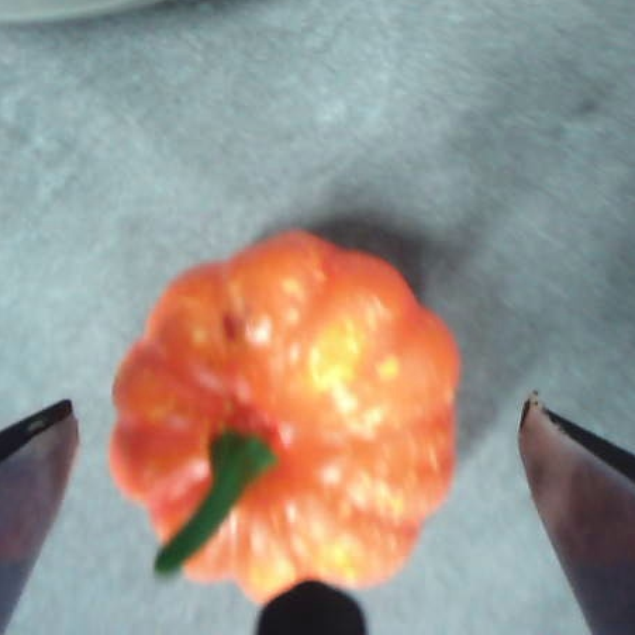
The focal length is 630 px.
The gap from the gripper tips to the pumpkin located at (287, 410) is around 0.004 m.
